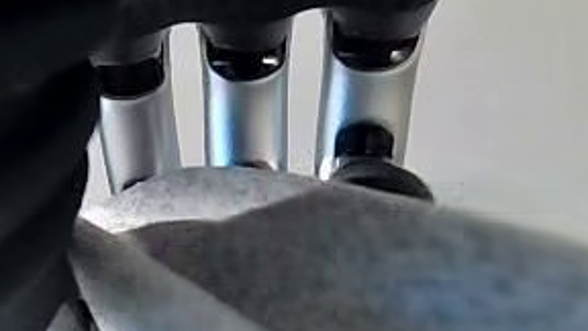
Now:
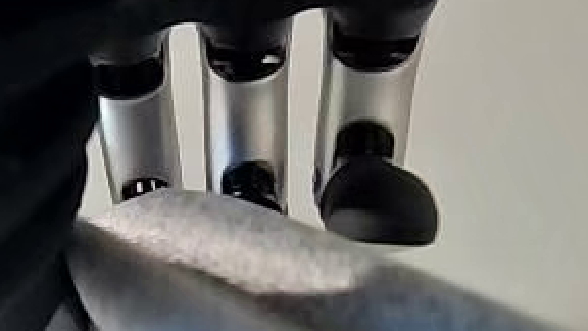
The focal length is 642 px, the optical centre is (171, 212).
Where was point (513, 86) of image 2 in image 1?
[463, 147]
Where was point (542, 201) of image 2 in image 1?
[512, 214]
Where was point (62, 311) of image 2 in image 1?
on the gripper
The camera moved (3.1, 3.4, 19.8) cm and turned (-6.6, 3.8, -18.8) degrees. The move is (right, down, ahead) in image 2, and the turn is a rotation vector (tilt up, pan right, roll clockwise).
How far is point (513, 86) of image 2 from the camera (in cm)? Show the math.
In image 1: (463, 147)
Lens distortion: small
Without the rotation = (463, 147) rotated by (6.6, -3.8, 18.8) degrees = (433, 165)
Shift in x = 433 - 513 = -80 px
Pixels from centre = 433 - 171 = 262 px
Depth = (focal length * move right - pixels from centre * move ahead) / shift = (642 * 3.1 - 262 * 19.8) / (-80) = (1990.2 - 5187.6) / (-80) = -3197.4 / (-80) = 40.0 cm
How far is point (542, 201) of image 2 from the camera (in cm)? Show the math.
In image 1: (512, 214)
Lens distortion: small
Without the rotation = (512, 214) rotated by (6.6, -3.8, 18.8) degrees = (453, 242)
Shift in x = 453 - 542 = -89 px
Pixels from centre = 453 - 171 = 282 px
Depth = (focal length * move right - pixels from centre * move ahead) / shift = (642 * 3.1 - 282 * 19.8) / (-89) = (1990.2 - 5583.6) / (-89) = -3593.4 / (-89) = 40.4 cm
